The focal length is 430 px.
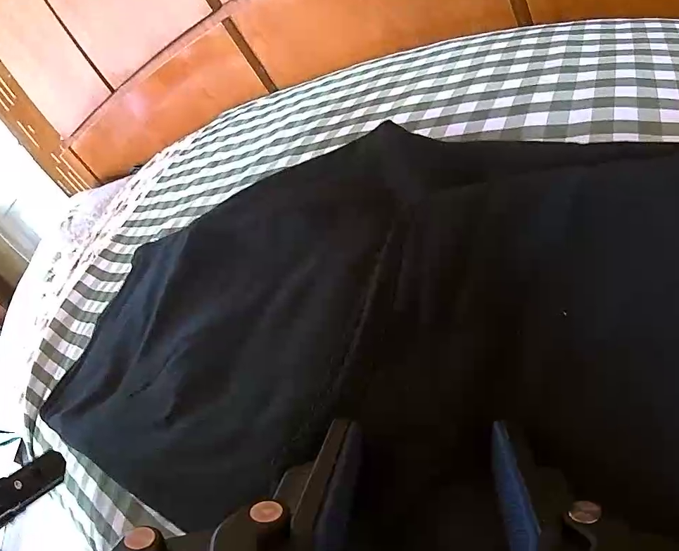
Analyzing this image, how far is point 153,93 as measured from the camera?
2.396 ft

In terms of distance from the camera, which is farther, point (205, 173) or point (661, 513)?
point (205, 173)

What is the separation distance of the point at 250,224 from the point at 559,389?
0.727ft

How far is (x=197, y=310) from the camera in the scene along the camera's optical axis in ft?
0.86

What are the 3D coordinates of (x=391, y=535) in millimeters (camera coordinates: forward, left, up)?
(115, -13, -81)

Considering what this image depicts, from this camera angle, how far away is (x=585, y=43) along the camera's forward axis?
0.28 m

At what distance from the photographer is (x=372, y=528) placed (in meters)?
0.12

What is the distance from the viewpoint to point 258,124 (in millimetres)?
525

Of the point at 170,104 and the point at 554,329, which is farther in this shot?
the point at 170,104

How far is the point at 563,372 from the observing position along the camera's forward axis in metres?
0.11

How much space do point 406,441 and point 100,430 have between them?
238 mm

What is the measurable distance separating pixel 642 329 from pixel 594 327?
1.6 cm

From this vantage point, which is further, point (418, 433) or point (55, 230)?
point (55, 230)

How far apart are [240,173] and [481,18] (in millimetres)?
320

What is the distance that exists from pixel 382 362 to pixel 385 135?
0.15m

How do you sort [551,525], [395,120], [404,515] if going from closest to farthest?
[551,525], [404,515], [395,120]

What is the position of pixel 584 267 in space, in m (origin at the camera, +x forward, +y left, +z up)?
(0.120, -0.077, 0.004)

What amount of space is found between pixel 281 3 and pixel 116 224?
0.40 meters

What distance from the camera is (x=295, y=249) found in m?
0.24

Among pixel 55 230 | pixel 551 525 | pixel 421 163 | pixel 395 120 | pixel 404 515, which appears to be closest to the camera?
pixel 551 525

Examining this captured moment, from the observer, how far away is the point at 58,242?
82.2 cm

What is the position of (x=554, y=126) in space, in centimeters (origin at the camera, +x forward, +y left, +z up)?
(23.3, -13.0, 9.7)

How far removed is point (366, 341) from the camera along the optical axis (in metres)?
0.15
